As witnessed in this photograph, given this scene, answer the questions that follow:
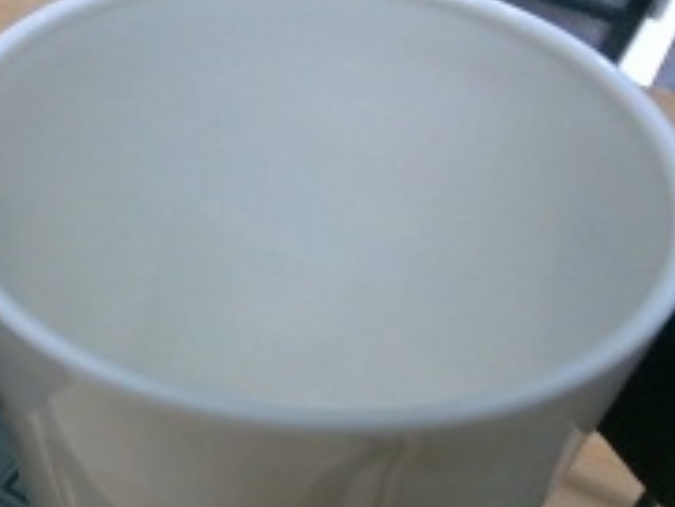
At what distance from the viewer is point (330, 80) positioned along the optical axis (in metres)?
0.10

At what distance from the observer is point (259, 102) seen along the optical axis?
97mm

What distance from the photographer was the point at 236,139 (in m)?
0.10

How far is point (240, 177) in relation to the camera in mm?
103

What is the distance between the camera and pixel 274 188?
0.346 ft

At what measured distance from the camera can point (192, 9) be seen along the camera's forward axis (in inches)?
3.48

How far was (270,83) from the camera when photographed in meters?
0.10

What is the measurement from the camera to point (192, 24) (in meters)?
0.09
